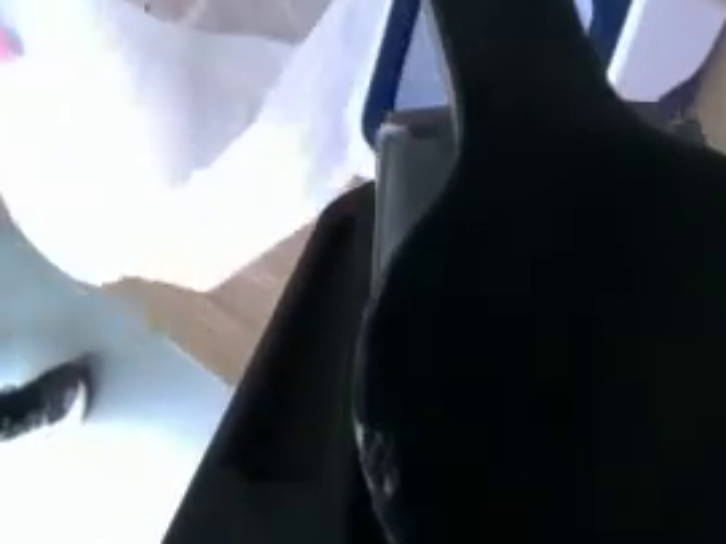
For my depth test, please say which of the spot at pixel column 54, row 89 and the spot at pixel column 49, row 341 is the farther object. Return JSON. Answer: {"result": "spot at pixel column 49, row 341"}
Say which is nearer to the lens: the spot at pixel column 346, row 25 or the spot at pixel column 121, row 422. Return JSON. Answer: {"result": "spot at pixel column 346, row 25"}
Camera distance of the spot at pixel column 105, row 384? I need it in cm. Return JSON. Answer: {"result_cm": 170.0}
